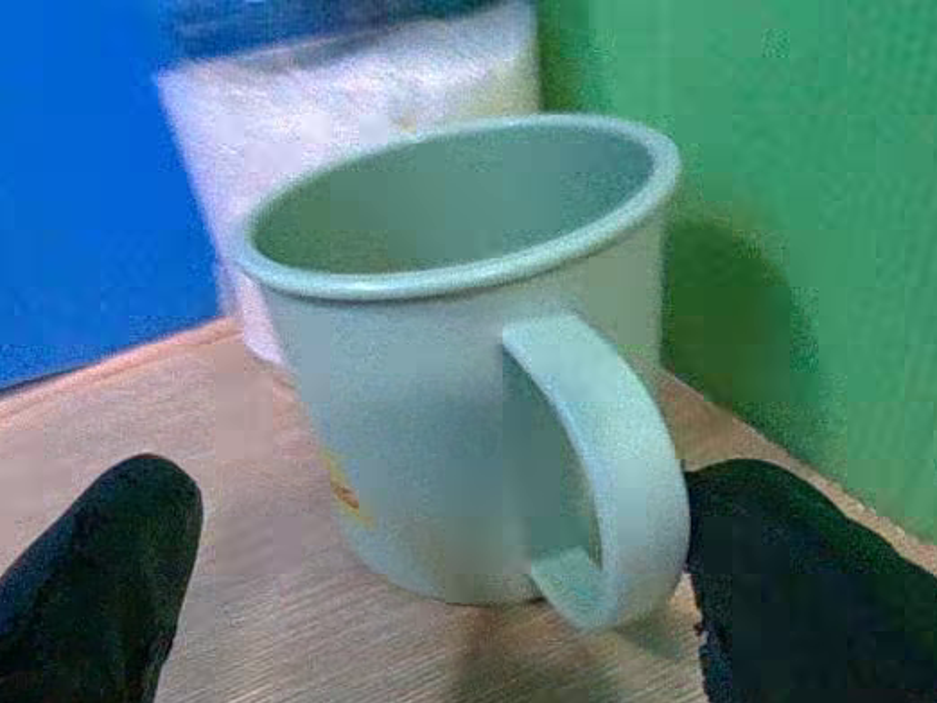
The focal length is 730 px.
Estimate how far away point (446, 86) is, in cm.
17.6
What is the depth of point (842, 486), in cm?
16.1
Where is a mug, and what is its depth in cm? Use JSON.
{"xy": [462, 278], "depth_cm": 10.3}
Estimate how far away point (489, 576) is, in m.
0.146
